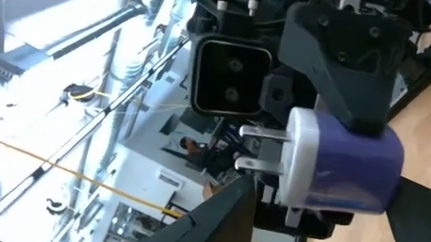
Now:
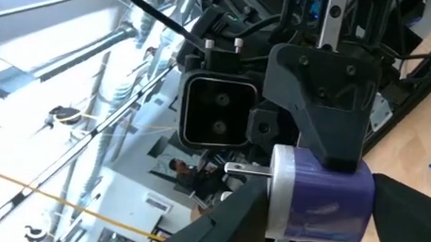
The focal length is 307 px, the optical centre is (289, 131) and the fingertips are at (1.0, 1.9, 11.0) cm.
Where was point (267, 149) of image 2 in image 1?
[281, 118]
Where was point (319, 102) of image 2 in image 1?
[339, 64]
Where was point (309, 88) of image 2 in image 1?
[329, 51]
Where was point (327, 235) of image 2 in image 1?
[349, 203]
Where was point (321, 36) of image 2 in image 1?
out of view
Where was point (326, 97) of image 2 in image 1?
[346, 62]
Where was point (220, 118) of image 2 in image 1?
[232, 84]
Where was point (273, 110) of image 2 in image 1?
[289, 76]
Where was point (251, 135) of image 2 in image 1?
[265, 102]
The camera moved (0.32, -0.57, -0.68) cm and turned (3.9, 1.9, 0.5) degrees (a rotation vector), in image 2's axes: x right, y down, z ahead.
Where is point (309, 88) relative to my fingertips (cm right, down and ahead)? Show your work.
Same point in image 1: (329, 51)
Lens distortion: small
With the camera's turn undone = (329, 51) rotated by (-3.9, -1.9, -0.5) degrees = (318, 73)
Parallax in y = 73 - 88 = -15 px
Pixels from centre = 73 - 131 = -58 px
Depth = (focal length * move down - pixels from centre * move ahead) / parallax = (307 * (-0.57) - (-58) * (-0.68)) / (-15) = (-174.99 - 39.44) / (-15) = -214.43 / (-15) = 14.3 cm
Right of the camera = (x - centre x) * depth / focal length = (309 - 289) * 14.3 / 307 = 0.9 cm
Down from the camera = (y - centre y) * depth / focal length = (88 - 131) * 14.3 / 307 = -2.0 cm
Offset = (right, down, depth) - fingertips = (0.9, -2.0, 14.3) - (1.0, 1.9, 11.0) = (-0.1, -3.9, 3.3) cm
Between the fingers? no
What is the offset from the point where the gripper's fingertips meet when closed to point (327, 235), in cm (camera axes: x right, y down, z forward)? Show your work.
Same point in image 1: (349, 203)
Lens distortion: small
With the camera's turn undone = (349, 203) rotated by (-3.9, -1.9, -0.5) degrees = (340, 224)
Parallax in x = 340 - 327 = 13 px
Pixels from centre = 340 - 289 = 51 px
Depth = (focal length * move right - pixels from centre * move ahead) / parallax = (307 * 0.32 - 51 * (-0.68)) / 13 = (98.24 - (-34.68)) / 13 = 132.92 / 13 = 10.2 cm
Right of the camera = (x - centre x) * depth / focal length = (327 - 289) * 10.2 / 307 = 1.3 cm
Down from the camera = (y - centre y) * depth / focal length = (235 - 131) * 10.2 / 307 = 3.5 cm
Offset = (right, down, depth) - fingertips = (1.3, 3.5, 10.2) - (1.0, 1.9, 11.0) = (0.3, 1.6, -0.8) cm
Between the fingers? maybe
